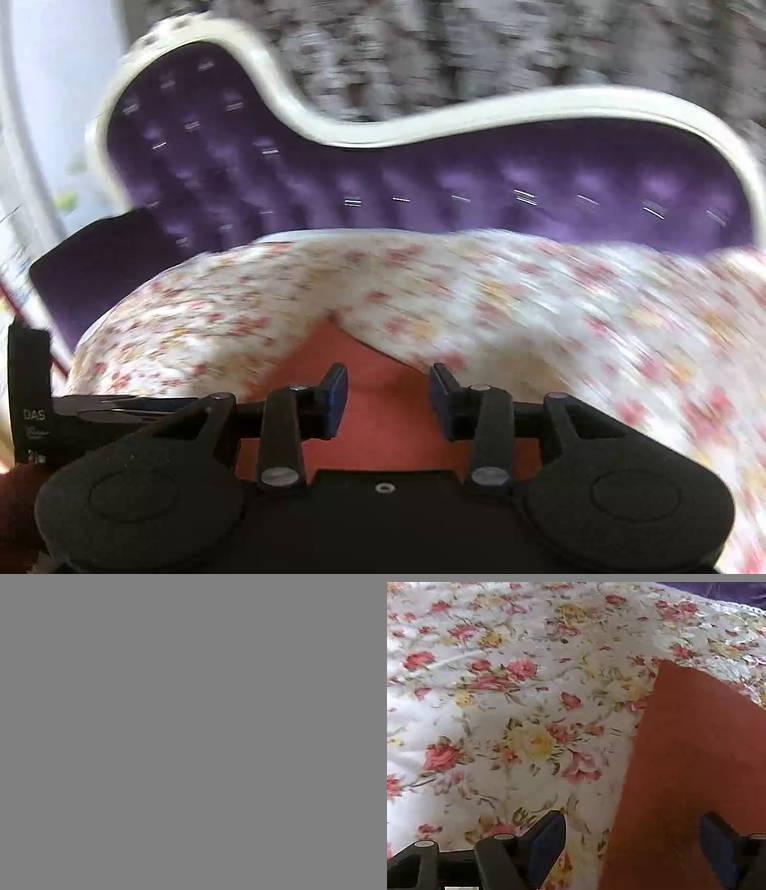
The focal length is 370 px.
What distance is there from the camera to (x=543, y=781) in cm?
21.1

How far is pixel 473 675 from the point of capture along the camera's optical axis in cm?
27.2

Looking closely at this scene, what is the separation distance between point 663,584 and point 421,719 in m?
0.375

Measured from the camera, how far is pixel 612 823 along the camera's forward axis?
19.7 cm

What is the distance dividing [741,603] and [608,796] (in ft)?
1.248

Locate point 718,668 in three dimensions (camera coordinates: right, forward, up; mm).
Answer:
(132, 318, 64)

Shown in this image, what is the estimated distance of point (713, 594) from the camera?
1.471ft

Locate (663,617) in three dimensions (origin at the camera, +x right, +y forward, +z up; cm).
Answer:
(9.2, 37.6, 12.9)

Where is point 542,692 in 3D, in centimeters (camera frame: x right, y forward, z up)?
(-2.5, 26.1, 3.1)

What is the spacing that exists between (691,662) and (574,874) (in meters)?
0.226

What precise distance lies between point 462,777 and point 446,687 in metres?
0.086

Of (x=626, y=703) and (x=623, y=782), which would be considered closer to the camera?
(x=623, y=782)

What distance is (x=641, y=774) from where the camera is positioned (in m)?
0.207

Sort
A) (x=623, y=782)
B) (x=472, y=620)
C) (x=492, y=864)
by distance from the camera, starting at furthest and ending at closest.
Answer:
(x=472, y=620) → (x=623, y=782) → (x=492, y=864)

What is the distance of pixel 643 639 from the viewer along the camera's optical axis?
1.096ft

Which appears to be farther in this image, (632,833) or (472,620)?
(472,620)

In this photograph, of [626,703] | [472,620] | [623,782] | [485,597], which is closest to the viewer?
[623,782]

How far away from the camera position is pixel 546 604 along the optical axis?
368 millimetres

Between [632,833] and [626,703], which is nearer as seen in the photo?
[632,833]

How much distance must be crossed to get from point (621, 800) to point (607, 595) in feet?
0.924

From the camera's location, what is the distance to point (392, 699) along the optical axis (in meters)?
0.245

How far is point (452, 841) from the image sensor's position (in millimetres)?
180

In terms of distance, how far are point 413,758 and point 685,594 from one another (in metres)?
0.369
